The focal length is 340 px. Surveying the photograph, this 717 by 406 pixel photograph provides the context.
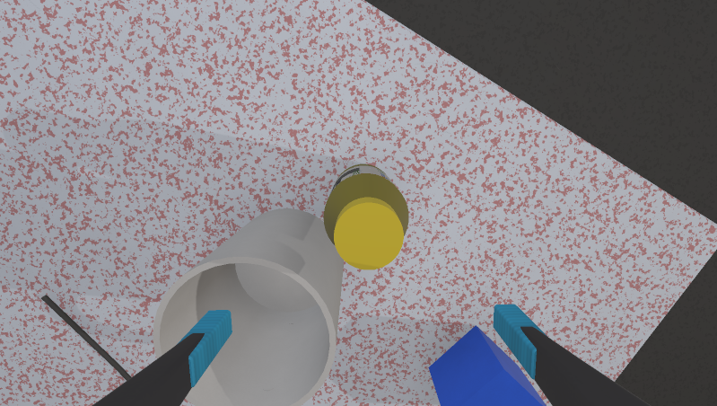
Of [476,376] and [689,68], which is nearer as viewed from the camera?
[476,376]

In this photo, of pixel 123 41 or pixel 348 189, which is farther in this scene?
pixel 123 41

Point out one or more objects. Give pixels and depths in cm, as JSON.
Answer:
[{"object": "bottle", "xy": [366, 217], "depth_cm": 14.4}, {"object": "mug", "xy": [263, 313], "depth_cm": 25.7}, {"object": "block", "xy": [483, 382], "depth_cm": 22.9}]

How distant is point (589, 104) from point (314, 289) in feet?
3.677

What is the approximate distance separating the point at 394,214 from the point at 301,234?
0.260 feet

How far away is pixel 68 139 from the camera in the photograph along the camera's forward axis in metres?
0.246

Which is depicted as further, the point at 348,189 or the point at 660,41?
the point at 660,41

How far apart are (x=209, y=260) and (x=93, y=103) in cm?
17.4

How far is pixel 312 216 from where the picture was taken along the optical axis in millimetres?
252

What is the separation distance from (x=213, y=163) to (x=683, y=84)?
131.0cm

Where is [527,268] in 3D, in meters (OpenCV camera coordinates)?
(0.134, 0.052, 0.267)

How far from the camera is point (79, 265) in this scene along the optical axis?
10.38 inches

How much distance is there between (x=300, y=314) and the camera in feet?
0.858

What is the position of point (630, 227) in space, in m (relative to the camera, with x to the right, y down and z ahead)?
(0.213, 0.020, 0.262)

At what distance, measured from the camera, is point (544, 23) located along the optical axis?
3.065 ft

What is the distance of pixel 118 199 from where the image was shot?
0.254 meters

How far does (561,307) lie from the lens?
0.899 feet

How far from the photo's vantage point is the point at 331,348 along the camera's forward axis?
0.533 feet
